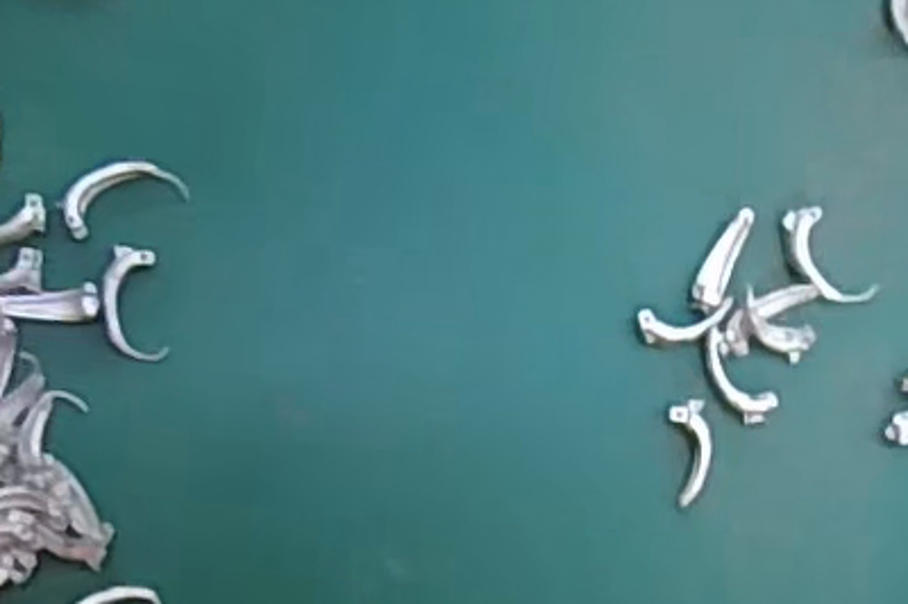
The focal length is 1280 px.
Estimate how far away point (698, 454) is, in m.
0.24
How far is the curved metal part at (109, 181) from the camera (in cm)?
23.6
